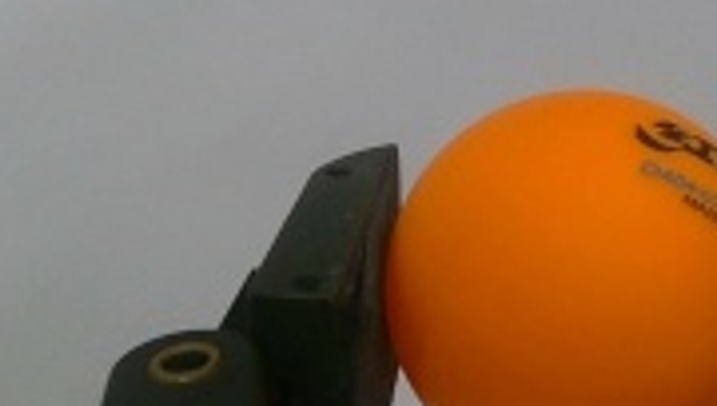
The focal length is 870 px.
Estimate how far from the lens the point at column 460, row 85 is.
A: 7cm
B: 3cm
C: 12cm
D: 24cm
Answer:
D
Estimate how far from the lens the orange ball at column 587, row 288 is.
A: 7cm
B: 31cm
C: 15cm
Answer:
A
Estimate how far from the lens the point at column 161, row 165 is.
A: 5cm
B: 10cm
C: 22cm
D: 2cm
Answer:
C
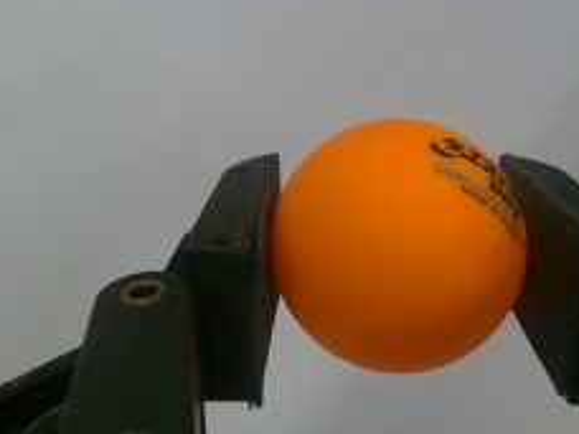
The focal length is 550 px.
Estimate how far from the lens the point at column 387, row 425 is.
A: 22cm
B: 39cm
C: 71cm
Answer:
A
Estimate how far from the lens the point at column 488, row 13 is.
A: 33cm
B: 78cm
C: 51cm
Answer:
A
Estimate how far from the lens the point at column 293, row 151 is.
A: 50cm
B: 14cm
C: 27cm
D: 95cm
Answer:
C
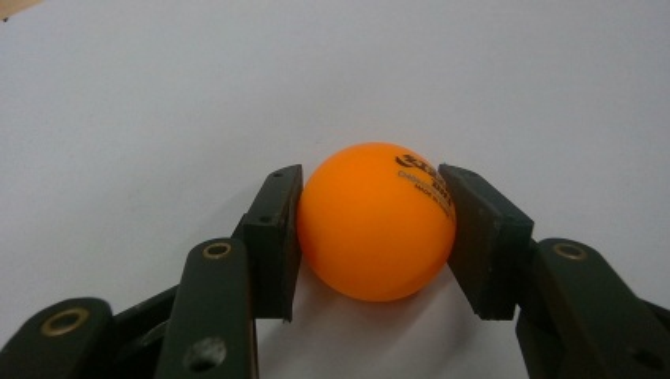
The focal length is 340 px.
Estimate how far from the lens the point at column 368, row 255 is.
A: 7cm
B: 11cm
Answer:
A
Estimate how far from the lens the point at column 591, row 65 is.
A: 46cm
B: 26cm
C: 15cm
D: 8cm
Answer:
C
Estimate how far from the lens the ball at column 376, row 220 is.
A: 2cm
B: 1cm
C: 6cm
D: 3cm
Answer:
C
